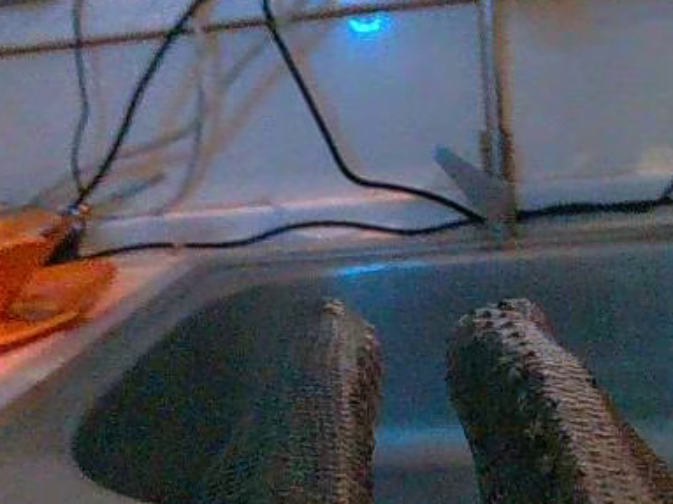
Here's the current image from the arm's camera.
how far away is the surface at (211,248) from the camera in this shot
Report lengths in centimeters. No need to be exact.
65 centimeters
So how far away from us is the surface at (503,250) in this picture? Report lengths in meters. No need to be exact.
0.54 meters
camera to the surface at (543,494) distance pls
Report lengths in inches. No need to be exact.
3 inches
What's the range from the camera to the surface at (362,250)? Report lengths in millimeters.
577 millimeters
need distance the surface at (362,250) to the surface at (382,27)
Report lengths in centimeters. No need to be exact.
19 centimeters
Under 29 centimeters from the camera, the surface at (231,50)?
No
